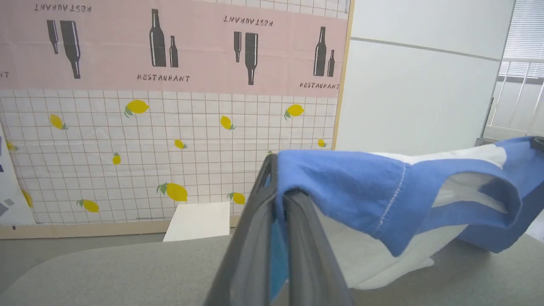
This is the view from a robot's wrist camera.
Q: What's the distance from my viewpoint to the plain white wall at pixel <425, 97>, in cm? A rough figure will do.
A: 116
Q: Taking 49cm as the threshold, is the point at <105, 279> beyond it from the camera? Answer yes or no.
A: No.
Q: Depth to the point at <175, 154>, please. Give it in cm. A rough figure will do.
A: 81
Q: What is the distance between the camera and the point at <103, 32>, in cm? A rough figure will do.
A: 64
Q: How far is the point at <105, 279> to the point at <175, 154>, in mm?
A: 537
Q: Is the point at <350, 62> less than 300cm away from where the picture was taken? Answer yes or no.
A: Yes.
